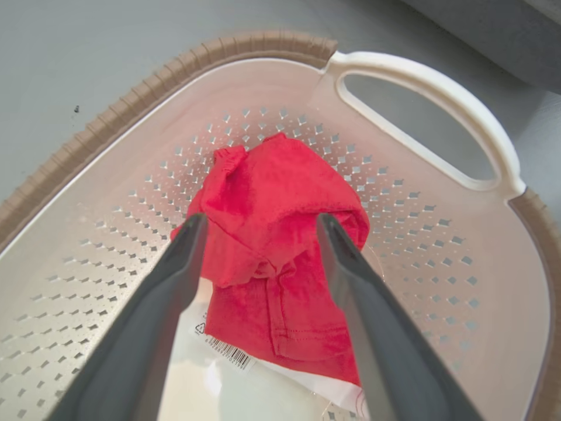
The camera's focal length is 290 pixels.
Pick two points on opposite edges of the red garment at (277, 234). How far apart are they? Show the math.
True size ≈ 14.0 cm
Edges: (269, 361), (284, 135)
Apparent size = sqrt((284 - 269)^2 + (361 - 135)^2) = 226 px
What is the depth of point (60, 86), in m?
0.295
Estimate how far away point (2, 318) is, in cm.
14.8
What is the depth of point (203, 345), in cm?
24.4
